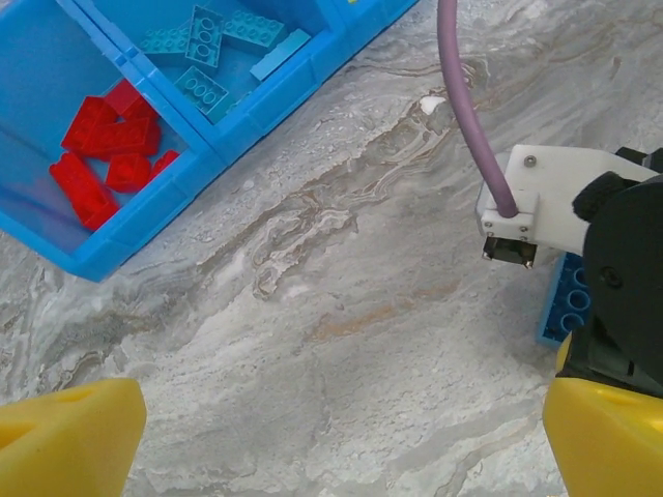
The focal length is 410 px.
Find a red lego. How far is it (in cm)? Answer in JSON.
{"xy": [127, 176], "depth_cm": 38.7}
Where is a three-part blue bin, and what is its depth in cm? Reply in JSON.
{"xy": [67, 51], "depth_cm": 41.4}
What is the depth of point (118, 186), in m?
0.389
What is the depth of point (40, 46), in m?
0.396
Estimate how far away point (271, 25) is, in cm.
40.9
